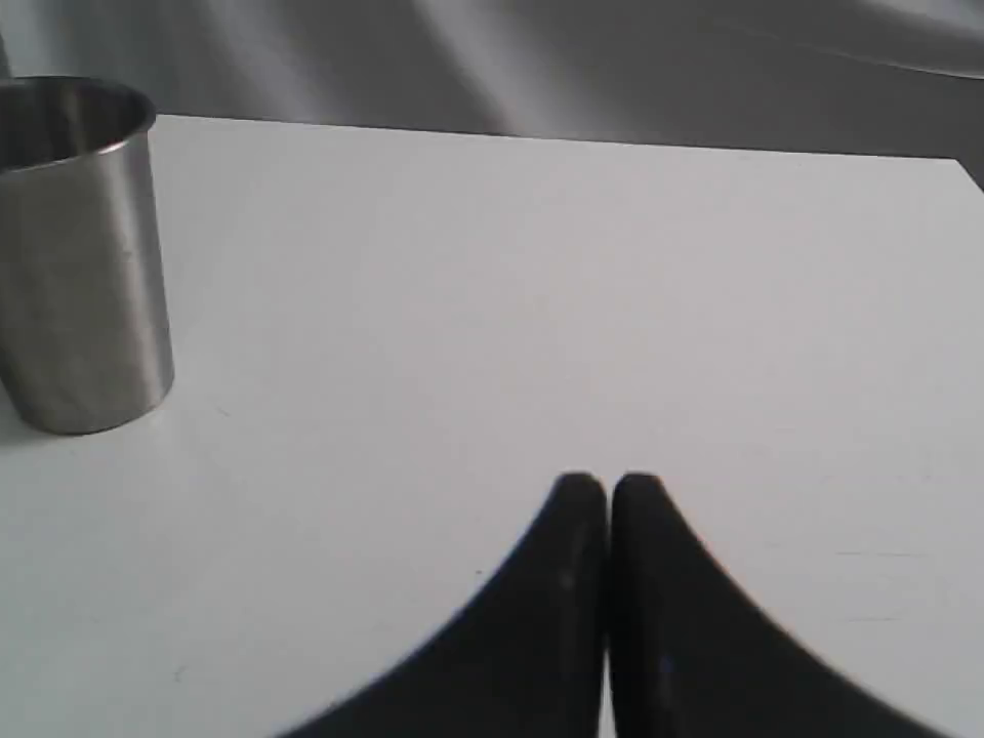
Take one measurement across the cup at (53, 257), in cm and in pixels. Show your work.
Physical size ≈ 13.7 cm
Endpoints: (40, 77), (67, 434)
Apparent size = sqrt((67 - 40)^2 + (434 - 77)^2) = 358 px
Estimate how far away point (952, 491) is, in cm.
40.2
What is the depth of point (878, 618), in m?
0.337
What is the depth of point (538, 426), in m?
0.403
